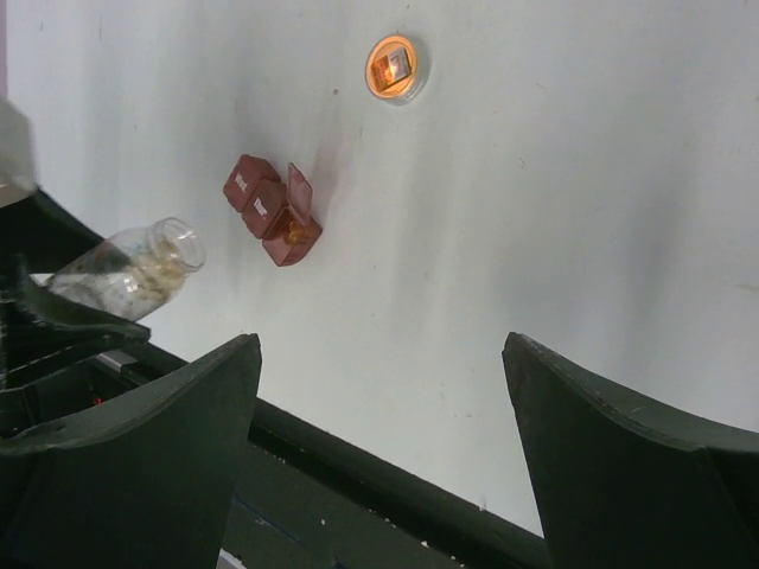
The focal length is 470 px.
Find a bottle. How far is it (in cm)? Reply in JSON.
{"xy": [138, 269], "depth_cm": 26.1}
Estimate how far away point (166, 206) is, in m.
0.442
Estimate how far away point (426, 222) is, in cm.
29.1
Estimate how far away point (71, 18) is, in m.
0.507
